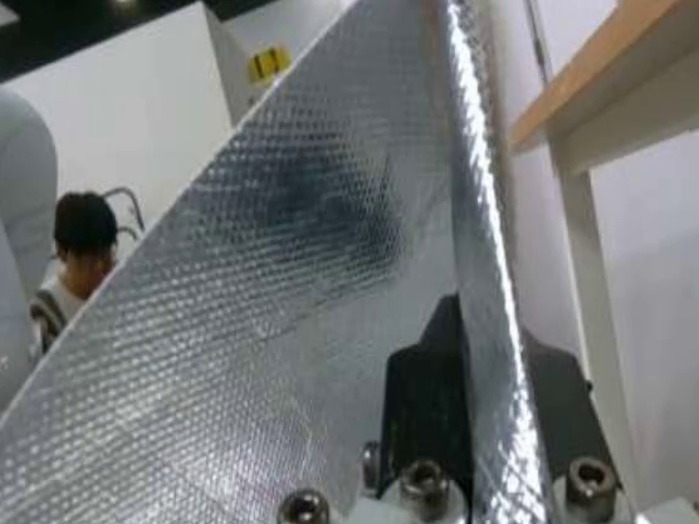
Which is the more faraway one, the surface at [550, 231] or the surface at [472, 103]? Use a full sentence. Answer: As for the surface at [550, 231] and the surface at [472, 103], the farther away is the surface at [550, 231].
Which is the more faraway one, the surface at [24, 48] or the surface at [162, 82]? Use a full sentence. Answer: As for the surface at [24, 48] and the surface at [162, 82], the farther away is the surface at [24, 48].
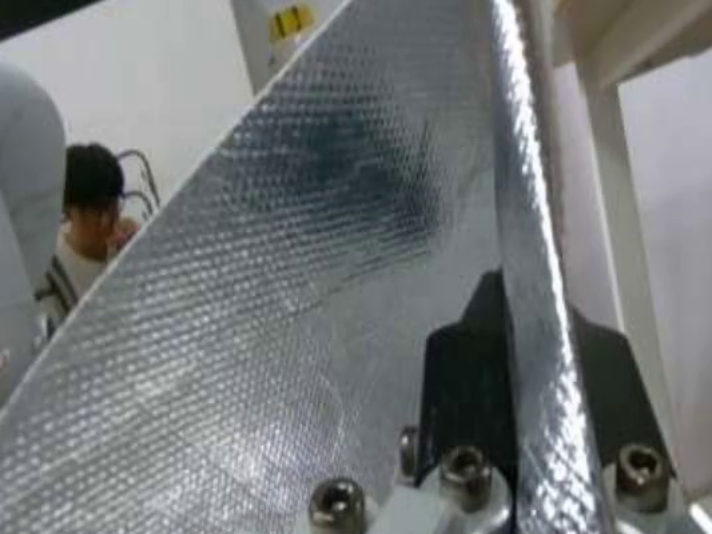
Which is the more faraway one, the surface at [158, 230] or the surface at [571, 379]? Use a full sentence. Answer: As for the surface at [158, 230] and the surface at [571, 379], the farther away is the surface at [158, 230].
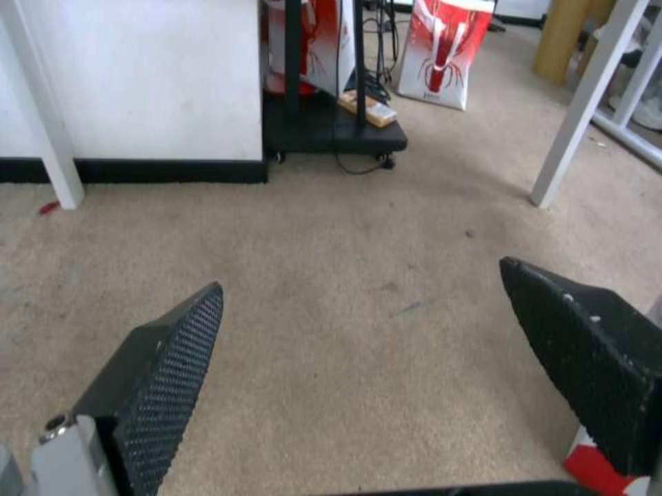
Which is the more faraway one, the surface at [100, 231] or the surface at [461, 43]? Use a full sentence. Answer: As for the surface at [100, 231] and the surface at [461, 43], the farther away is the surface at [461, 43].
